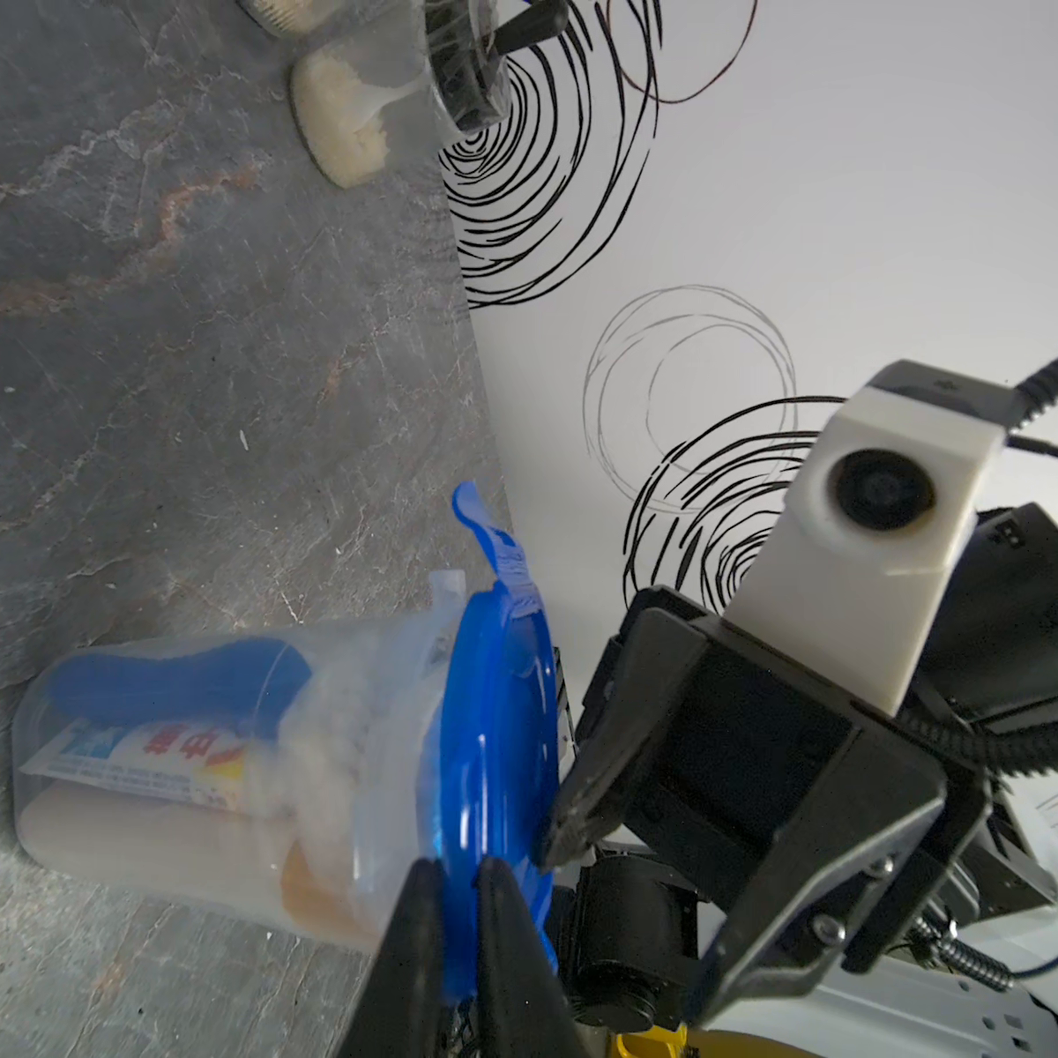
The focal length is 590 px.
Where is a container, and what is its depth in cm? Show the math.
Pixel: (393, 90)
Opposite edges: (298, 121), (492, 50)
Size in the image = √((492 - 298)² + (121 - 50)²) = 207 px
True size ≈ 11.2 cm
Depth = focal length · true size / size in the image = 590 · 11.2 / 207 = 31.9 cm
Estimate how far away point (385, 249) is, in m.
0.418
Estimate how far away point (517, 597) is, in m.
0.133
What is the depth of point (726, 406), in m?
0.555
